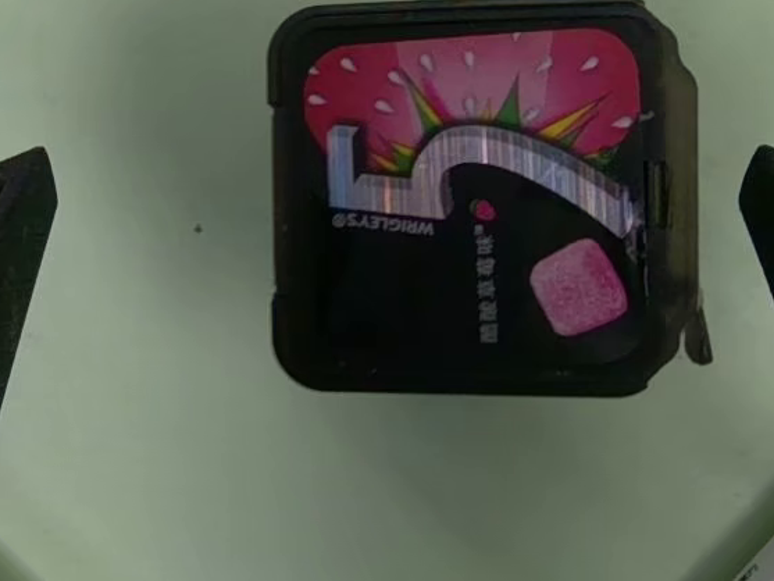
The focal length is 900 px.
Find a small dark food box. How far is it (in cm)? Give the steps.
Location: (485, 121)
Edge pixels: (275, 208), (696, 191)
Size in pixels = √((696 - 275)² + (208 - 191)²) = 421 px
Real size ≈ 4.4 cm
Distance = focal length × real size / size in pixels = 900 × 4.4 / 421 = 9.4 cm
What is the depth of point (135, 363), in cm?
18.4
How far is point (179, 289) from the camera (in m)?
0.182
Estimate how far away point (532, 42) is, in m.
0.092
